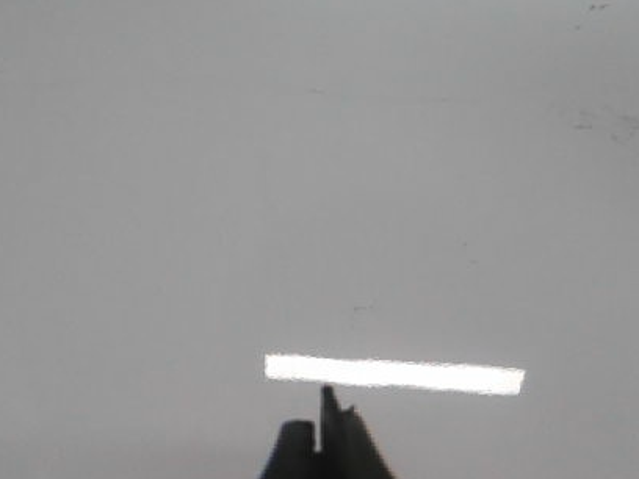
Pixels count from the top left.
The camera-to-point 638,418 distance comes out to 32.1 cm.
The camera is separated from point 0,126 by 35.0 cm.
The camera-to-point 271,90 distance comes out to 35.2 cm.
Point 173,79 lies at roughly 35.3 cm from the camera.
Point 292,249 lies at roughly 33.7 cm from the camera.
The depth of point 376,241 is 33.8 cm.
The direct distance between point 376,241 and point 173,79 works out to 11.9 cm.
